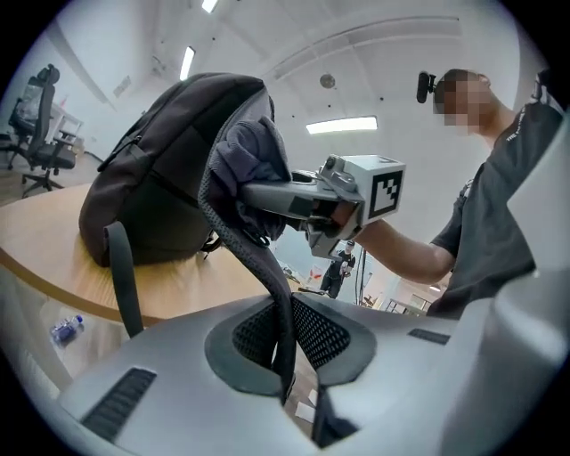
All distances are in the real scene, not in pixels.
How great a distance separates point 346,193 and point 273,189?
0.077 metres

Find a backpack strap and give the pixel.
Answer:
(260, 260)

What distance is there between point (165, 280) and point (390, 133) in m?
3.528

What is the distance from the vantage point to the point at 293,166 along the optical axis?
5.210 m

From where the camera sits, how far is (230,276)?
388 mm

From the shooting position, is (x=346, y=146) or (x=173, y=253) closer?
(x=173, y=253)

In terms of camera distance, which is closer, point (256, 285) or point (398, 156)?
point (256, 285)

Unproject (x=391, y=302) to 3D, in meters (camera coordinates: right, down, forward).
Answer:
(3.971, 2.815, 3.925)

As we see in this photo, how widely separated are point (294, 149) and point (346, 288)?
530.7cm

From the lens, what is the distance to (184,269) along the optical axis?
0.270 meters

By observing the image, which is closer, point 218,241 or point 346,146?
point 218,241

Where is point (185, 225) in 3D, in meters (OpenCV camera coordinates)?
(-0.191, -0.004, 0.222)

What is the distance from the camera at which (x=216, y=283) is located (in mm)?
303

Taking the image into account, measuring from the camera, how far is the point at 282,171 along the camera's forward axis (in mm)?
140

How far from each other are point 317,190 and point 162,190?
21.1cm

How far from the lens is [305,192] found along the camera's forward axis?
13.2 centimetres

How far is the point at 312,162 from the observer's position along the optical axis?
4385 mm

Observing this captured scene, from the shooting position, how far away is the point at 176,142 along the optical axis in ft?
0.432
